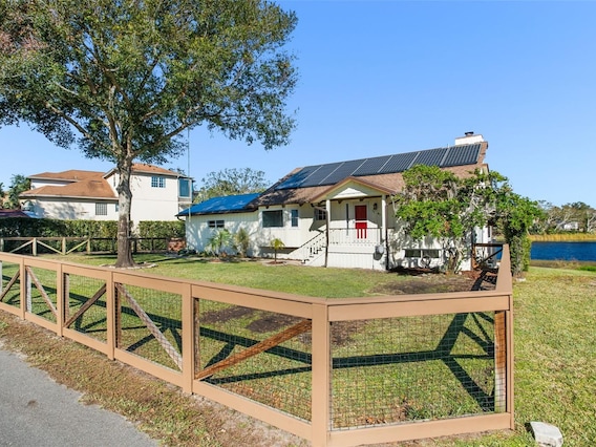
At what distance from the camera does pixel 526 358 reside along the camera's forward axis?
4.35 meters

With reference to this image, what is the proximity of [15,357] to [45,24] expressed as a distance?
10715 millimetres

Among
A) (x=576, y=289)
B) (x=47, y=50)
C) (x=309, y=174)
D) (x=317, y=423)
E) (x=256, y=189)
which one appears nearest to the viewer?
(x=317, y=423)

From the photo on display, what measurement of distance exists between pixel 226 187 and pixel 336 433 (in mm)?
45419

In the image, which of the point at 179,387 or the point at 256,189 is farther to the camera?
the point at 256,189

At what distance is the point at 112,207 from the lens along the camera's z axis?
30949 mm

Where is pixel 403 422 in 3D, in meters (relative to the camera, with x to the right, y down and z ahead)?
(0.81, 1.53, 2.71)

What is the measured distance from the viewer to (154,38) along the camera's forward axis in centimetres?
1082

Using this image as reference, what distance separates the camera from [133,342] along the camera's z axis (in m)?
4.76

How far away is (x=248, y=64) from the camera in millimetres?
13349

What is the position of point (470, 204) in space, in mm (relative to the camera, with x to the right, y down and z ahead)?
(5920, -664, 12059)

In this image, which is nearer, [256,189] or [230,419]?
[230,419]

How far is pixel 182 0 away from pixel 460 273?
44.4 ft

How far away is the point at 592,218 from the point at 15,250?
76.2 metres

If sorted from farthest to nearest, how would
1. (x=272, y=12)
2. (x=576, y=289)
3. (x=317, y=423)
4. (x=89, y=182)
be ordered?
(x=89, y=182), (x=272, y=12), (x=576, y=289), (x=317, y=423)

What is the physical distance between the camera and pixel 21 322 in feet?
19.1

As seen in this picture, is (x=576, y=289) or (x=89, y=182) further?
(x=89, y=182)

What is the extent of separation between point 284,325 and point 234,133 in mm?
11312

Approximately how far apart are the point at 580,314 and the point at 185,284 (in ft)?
23.7

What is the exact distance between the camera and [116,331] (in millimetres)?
4221

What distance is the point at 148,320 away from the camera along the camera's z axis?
382 centimetres

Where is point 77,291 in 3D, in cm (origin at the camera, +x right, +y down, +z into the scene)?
(-509, 156, 805)

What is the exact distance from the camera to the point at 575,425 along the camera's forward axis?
2853 mm
